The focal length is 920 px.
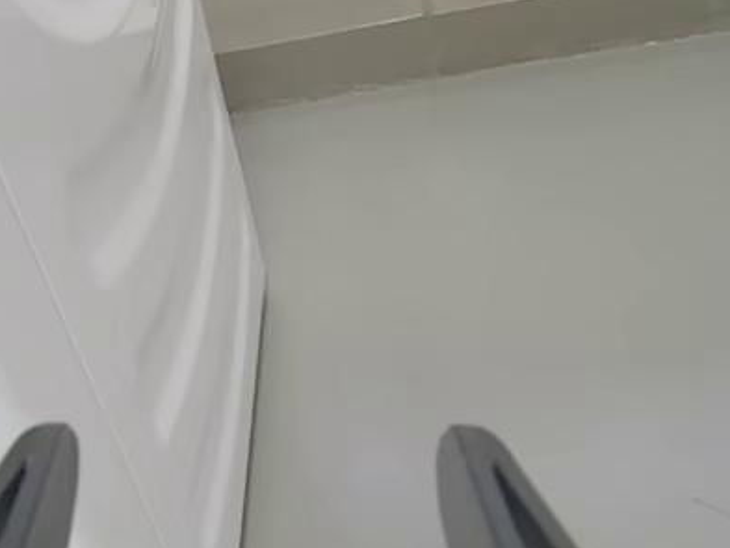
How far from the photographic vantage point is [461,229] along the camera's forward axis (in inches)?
27.14

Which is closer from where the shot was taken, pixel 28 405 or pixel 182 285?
pixel 28 405

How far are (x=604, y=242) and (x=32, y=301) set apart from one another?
0.471 m

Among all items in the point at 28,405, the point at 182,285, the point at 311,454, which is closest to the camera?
the point at 28,405

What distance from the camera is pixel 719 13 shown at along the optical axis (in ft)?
2.813

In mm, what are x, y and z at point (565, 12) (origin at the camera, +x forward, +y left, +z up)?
(856, -167, 223)

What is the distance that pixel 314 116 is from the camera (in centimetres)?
86.8

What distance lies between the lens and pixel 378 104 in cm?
86.3

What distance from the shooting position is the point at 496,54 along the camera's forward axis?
873 millimetres

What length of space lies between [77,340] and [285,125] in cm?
59.8

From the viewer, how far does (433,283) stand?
644 millimetres

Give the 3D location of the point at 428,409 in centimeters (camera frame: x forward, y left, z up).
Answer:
(55.1, -3.6, -8.0)

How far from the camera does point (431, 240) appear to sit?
2.246ft

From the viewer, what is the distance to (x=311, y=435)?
1.793 ft

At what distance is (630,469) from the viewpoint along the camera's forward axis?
496mm

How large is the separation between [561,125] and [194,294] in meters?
0.421

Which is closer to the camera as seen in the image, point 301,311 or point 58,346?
point 58,346

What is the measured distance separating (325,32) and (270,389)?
1.305ft

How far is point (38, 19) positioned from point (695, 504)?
0.377 meters

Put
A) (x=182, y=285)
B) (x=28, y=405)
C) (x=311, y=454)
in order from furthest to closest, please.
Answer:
(x=311, y=454), (x=182, y=285), (x=28, y=405)

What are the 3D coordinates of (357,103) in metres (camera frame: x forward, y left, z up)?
(0.873, 0.010, 0.155)

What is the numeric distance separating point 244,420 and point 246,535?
0.235 ft

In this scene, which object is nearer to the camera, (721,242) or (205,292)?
(205,292)
